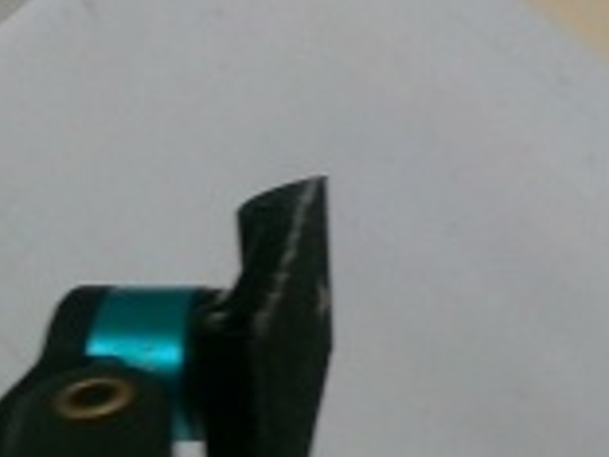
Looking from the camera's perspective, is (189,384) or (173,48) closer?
(189,384)

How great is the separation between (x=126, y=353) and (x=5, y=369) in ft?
0.734

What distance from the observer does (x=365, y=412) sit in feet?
0.874

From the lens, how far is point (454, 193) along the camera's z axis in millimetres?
299

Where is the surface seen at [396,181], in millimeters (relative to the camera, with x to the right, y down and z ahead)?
(34, -17, 304)

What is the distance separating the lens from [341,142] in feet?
1.031

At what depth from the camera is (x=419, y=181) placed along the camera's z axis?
0.303 m

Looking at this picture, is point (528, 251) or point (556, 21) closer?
point (528, 251)

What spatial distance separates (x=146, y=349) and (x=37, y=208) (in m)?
0.248

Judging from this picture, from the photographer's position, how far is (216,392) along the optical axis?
0.078 metres

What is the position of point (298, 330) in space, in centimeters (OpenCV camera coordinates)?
(0.0, 1.1, 8.9)

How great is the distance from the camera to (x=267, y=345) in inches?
3.10

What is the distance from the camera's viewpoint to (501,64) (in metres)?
0.323

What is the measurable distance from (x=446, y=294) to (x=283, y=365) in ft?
0.672

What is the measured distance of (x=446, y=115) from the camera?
0.315 meters

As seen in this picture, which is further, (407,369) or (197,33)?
(197,33)

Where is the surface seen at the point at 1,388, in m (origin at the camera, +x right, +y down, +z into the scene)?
(-0.095, 0.051, 0.284)

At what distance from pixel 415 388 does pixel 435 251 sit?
4.9 centimetres

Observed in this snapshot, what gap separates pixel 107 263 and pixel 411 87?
12.8 centimetres

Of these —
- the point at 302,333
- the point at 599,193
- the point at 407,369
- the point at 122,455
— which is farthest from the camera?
the point at 599,193

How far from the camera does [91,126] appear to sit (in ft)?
1.078

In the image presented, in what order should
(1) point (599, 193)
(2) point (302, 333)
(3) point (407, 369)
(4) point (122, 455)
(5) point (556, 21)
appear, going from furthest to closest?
(5) point (556, 21), (1) point (599, 193), (3) point (407, 369), (2) point (302, 333), (4) point (122, 455)

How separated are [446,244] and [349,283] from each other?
0.120 ft
